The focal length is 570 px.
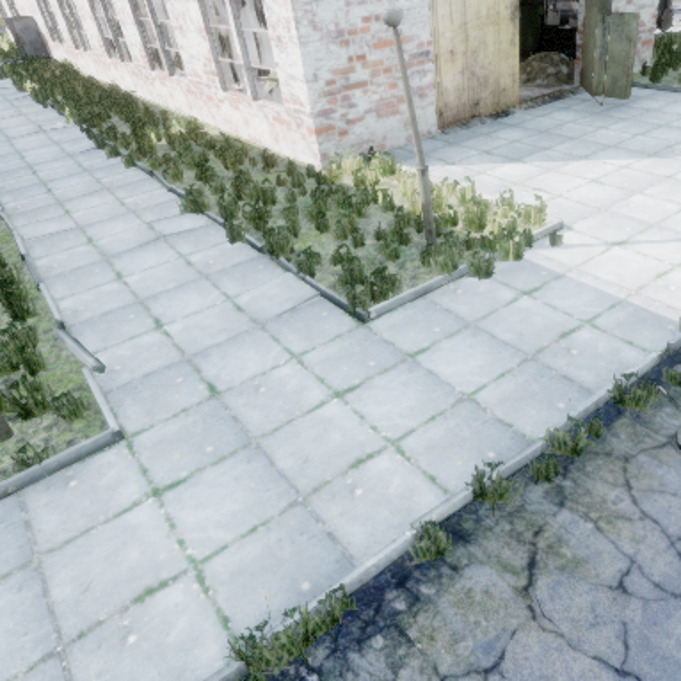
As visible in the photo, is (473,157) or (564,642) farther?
(473,157)

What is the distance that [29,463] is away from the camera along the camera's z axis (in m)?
6.08

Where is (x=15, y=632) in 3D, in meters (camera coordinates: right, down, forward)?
(-2.40, 2.20, 4.74)

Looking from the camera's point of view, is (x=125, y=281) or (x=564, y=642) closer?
(x=564, y=642)

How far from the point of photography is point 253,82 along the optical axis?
47.5 feet

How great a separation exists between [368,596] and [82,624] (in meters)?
2.17

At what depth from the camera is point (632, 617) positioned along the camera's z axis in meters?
3.74

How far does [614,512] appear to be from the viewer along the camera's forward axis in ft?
14.6

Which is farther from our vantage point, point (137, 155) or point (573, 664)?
point (137, 155)

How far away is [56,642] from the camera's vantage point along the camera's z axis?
459 cm

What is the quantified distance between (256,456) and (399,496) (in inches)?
61.3

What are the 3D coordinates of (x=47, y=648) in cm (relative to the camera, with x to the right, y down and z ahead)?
(-209, 226, 457)

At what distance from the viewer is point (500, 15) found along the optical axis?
13.7m

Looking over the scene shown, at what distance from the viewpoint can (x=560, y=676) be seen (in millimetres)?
3544

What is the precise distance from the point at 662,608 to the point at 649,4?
748 inches

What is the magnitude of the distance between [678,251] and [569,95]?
10139 millimetres

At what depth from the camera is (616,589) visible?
12.9 feet

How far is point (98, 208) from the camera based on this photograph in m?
12.8

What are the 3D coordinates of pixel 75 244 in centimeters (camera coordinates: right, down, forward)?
(-471, -176, 1129)

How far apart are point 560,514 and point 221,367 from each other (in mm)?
4348

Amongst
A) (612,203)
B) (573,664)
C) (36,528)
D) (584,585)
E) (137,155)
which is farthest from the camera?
(137,155)

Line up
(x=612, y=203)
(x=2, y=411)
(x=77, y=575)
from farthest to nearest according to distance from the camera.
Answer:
(x=612, y=203)
(x=2, y=411)
(x=77, y=575)

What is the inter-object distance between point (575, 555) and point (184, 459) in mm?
3808
